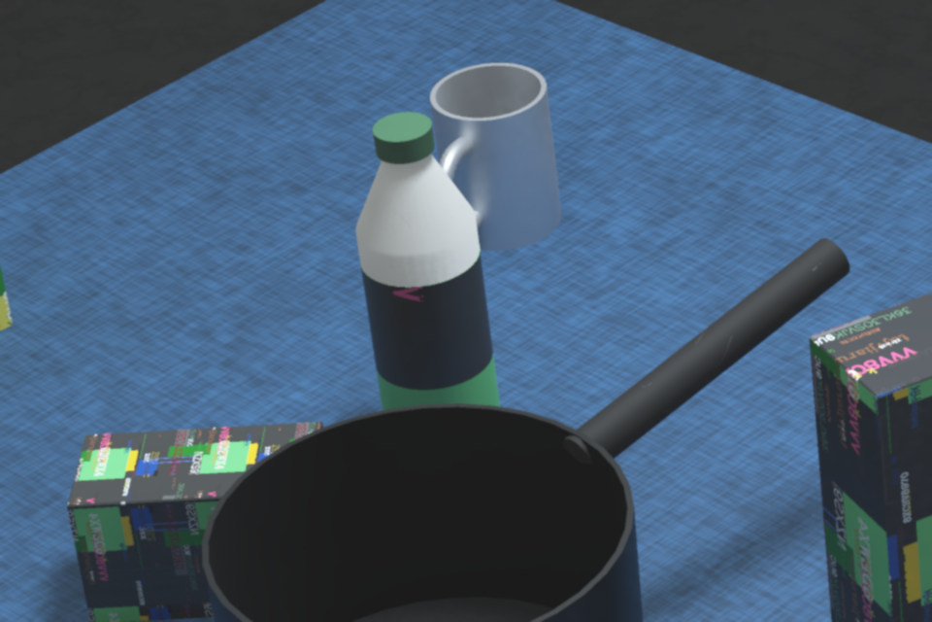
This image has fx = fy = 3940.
Input: Depth to pixel [16, 341], please.
A) 13.0 feet
B) 7.2 feet
Output: B)
Input: From where this photo was taken, how far away is the bottle @ [423, 276]?
A) 3.7 feet
B) 2.1 feet
C) 6.5 feet
Output: C)
Input: How far does pixel [534, 326] lie from the point of view of this shot?
A) 11.9 feet
B) 7.1 feet
C) 4.2 feet
D) 2.5 feet
Output: B)
Input: Determine whether pixel [291, 500] or the mug @ [499, 151] is closer to the camera.
A) the mug @ [499, 151]
B) pixel [291, 500]
Output: B)
Input: In this image, is pixel [497, 460] over 10 feet away from the camera?
A) No
B) Yes
Output: A)
